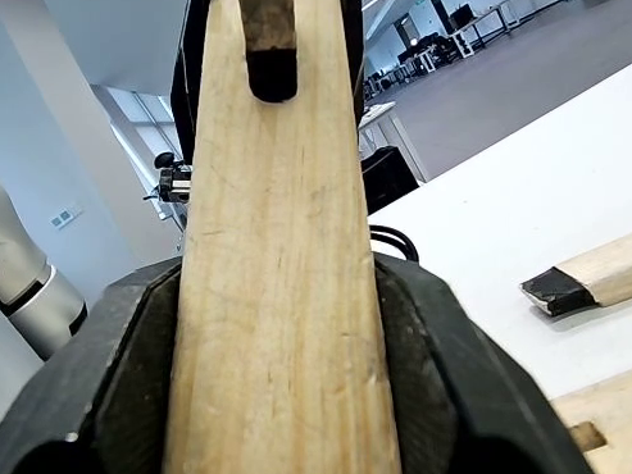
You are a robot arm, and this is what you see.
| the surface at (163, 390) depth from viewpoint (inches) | 2.6 |
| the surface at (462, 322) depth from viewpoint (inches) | 2.6 |
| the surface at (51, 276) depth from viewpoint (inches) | 12.4 |
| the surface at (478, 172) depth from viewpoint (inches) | 23.2 |
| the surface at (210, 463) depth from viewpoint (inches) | 2.5 |
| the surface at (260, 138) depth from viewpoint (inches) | 3.5 |
